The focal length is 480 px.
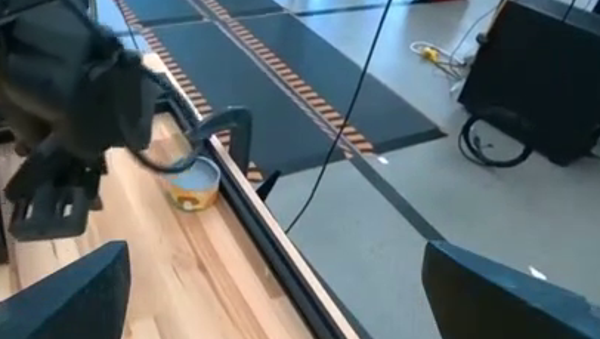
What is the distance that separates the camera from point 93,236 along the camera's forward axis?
1.662ft

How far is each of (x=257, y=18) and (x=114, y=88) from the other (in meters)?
3.027

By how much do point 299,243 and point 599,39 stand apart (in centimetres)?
146.5

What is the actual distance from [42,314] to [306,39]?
305.9 cm

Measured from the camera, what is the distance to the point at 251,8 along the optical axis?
10.696 ft

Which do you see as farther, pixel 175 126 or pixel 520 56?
pixel 520 56

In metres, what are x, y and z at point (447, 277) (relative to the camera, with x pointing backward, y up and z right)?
(-0.103, -0.022, 0.030)

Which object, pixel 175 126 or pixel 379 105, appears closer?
pixel 175 126

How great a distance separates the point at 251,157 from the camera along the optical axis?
200.7cm

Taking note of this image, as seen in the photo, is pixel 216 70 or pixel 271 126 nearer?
pixel 271 126

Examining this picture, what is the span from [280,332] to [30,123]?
29.2cm

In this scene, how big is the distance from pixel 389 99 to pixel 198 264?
2206mm

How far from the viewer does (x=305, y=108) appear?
7.782ft

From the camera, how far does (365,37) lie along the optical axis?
3.171 metres

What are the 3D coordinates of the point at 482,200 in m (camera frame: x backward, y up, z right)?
(-2.056, -0.126, 0.729)

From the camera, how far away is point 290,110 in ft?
7.668

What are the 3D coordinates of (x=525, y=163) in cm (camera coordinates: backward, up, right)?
(-231.3, 2.6, 100.3)

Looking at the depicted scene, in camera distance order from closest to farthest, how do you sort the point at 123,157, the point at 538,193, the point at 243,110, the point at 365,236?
1. the point at 123,157
2. the point at 243,110
3. the point at 365,236
4. the point at 538,193

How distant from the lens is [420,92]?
270.1cm

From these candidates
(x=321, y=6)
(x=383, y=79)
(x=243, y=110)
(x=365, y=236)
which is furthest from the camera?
(x=321, y=6)

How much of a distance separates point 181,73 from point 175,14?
77.0 cm

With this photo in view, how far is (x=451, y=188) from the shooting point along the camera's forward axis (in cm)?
208.3

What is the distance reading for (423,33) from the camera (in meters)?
3.351
